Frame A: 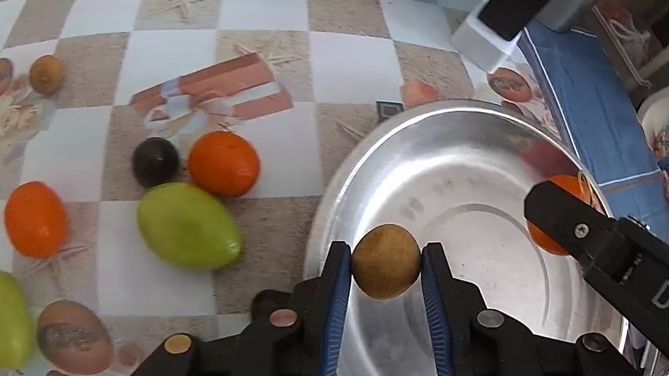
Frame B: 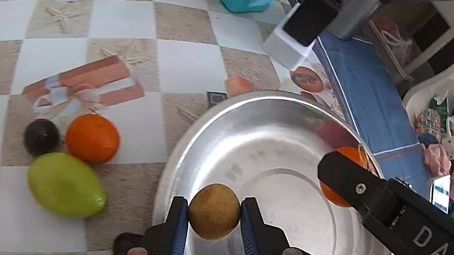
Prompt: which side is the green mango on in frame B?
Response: left

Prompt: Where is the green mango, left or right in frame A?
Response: left

